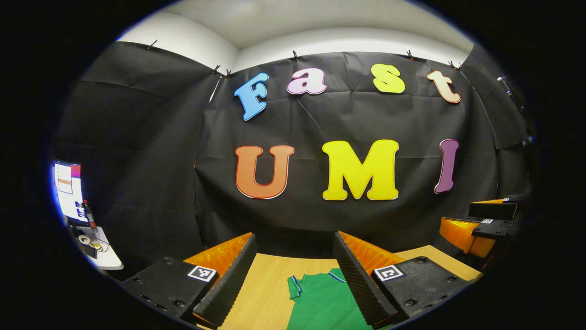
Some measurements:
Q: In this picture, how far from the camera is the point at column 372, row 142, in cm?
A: It's roughly 52.5 centimetres from the lens.
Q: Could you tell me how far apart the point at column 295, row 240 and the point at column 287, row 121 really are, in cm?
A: About 60.0 centimetres, straight-line.
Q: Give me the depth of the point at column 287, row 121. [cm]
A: Depth: 61.8 centimetres.
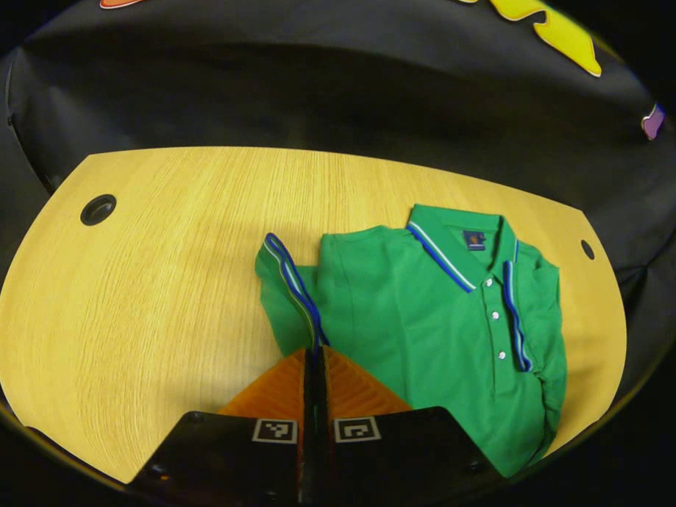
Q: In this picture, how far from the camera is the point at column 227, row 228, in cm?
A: It's roughly 19.0 centimetres from the lens.
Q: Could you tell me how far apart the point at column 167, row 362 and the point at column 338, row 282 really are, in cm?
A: About 15.6 centimetres, straight-line.
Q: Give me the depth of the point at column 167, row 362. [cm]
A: Depth: 12.4 centimetres.
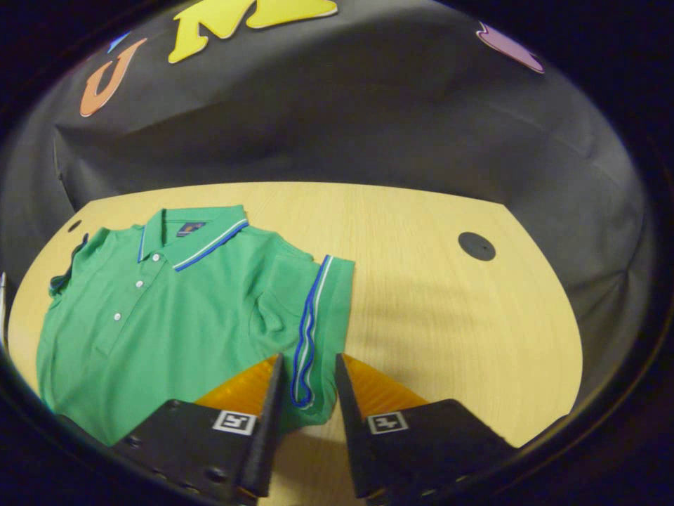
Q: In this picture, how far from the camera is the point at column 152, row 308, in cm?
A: It's roughly 15.1 centimetres from the lens.
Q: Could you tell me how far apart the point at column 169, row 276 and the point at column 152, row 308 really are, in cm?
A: About 4.6 centimetres, straight-line.
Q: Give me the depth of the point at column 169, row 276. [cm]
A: Depth: 18.4 centimetres.
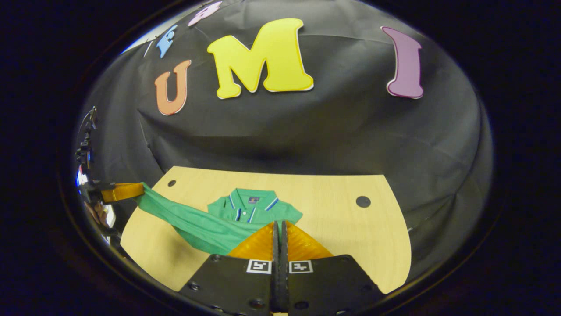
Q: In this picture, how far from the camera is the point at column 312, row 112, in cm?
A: It's roughly 39.9 centimetres from the lens.
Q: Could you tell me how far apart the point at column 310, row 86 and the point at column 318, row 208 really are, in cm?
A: About 41.8 centimetres, straight-line.
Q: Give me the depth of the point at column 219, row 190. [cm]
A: Depth: 51.0 centimetres.
